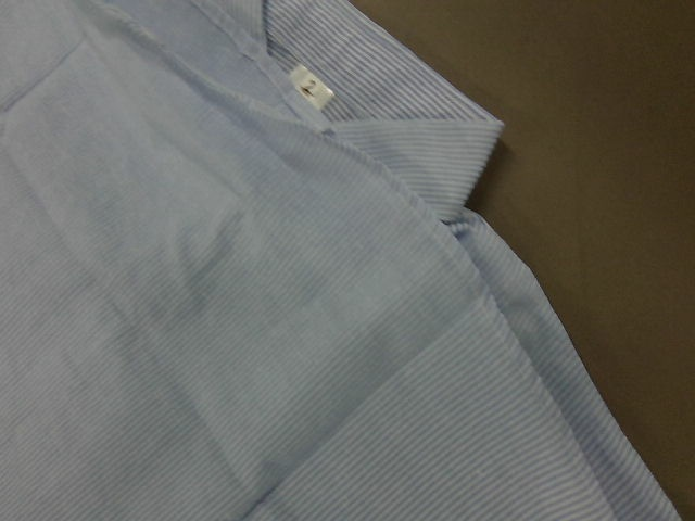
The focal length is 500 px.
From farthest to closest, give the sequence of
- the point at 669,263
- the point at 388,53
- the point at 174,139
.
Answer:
1. the point at 174,139
2. the point at 388,53
3. the point at 669,263

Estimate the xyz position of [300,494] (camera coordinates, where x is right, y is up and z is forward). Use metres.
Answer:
(-0.021, -0.100, 0.212)

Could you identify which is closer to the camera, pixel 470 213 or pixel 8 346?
pixel 470 213

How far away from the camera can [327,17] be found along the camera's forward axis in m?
0.245

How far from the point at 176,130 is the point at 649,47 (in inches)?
8.60

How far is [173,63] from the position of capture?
0.258m

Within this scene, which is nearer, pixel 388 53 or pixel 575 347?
pixel 575 347

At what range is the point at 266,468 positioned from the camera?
0.216 m

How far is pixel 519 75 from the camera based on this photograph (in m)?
0.221

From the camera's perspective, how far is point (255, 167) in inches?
9.24

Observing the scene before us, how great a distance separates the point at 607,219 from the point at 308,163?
0.425 feet

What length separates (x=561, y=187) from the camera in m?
0.213

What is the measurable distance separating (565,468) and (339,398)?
9.1cm

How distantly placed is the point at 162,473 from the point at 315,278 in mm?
113

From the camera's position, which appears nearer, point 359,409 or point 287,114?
point 359,409

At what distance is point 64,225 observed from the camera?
0.846 ft

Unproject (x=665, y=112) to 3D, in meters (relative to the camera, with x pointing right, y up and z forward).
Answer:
(0.130, 0.060, 0.206)

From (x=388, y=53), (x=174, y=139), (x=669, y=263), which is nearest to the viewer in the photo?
(x=669, y=263)

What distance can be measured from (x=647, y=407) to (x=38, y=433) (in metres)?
0.276

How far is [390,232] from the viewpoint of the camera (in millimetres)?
213

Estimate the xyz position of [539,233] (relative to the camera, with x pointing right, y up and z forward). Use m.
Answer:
(0.081, 0.011, 0.213)

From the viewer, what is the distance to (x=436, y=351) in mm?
205

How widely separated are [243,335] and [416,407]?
0.270ft
